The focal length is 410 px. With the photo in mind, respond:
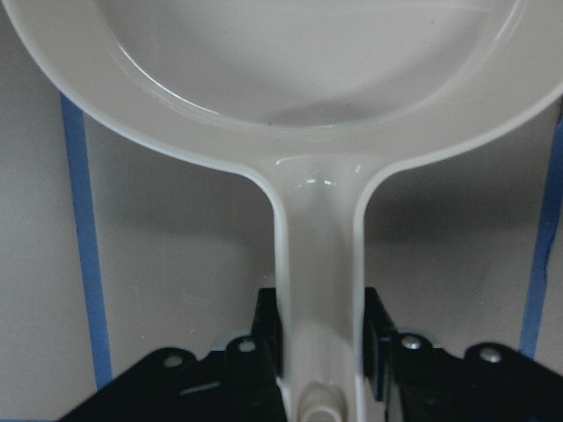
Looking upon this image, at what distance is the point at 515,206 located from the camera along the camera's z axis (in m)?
0.21

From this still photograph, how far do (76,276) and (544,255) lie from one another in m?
0.25

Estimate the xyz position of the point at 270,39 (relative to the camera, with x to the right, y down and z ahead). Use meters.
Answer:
(-0.008, -0.075, 0.181)

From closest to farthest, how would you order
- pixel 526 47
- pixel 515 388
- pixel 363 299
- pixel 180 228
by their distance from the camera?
pixel 515 388 < pixel 363 299 < pixel 526 47 < pixel 180 228

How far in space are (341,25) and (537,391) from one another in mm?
154

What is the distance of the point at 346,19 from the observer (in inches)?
7.08

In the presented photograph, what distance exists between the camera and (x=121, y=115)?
0.476 feet

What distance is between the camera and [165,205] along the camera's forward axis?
0.21 m

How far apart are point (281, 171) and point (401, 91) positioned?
0.253 feet

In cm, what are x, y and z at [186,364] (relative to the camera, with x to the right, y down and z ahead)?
(-2.5, 3.8, 10.0)

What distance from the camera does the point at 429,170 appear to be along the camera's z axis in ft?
0.67

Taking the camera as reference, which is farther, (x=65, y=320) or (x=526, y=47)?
(x=65, y=320)

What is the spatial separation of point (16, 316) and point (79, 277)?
0.04 meters

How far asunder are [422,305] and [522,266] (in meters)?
0.06

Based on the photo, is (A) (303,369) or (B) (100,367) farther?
(B) (100,367)

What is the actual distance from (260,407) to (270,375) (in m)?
0.01

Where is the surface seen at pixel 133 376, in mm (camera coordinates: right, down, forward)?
(-36, 39, 96)

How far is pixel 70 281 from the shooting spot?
216 millimetres

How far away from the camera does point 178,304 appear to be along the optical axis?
0.22 m

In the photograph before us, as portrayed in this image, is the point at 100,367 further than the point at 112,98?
Yes

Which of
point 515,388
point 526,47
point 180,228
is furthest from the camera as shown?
point 180,228

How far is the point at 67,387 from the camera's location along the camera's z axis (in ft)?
0.76

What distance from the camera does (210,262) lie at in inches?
8.43
